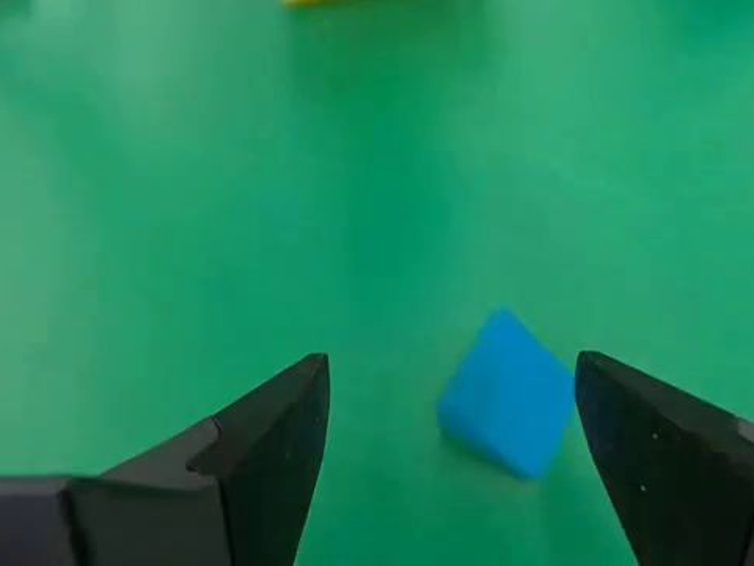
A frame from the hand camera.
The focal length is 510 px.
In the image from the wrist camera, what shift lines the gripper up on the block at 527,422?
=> 2.4 centimetres right and 3.0 centimetres down.
